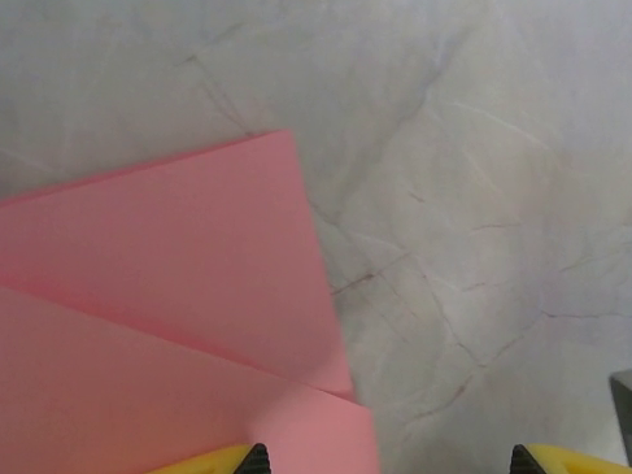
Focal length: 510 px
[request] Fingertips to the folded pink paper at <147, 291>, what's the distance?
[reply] 5 centimeters.
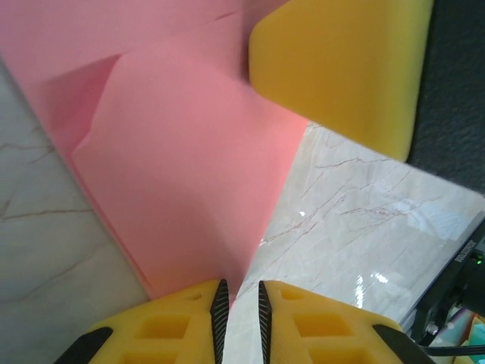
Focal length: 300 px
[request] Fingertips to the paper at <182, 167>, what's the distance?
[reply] 5 centimeters.
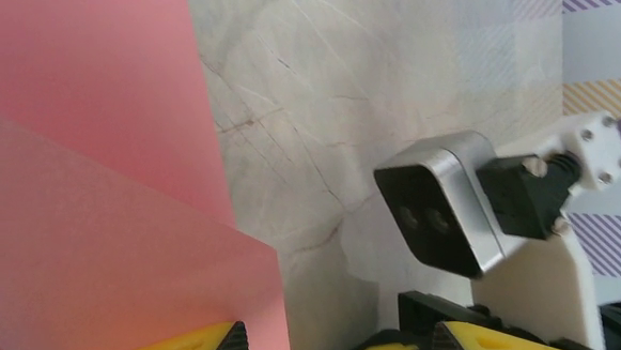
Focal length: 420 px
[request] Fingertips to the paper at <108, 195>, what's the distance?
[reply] 6 centimeters.
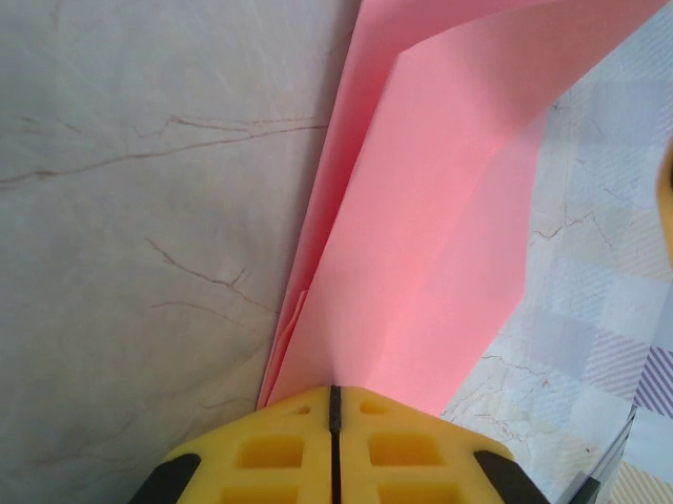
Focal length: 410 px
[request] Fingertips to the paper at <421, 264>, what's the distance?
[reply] 4 centimeters.
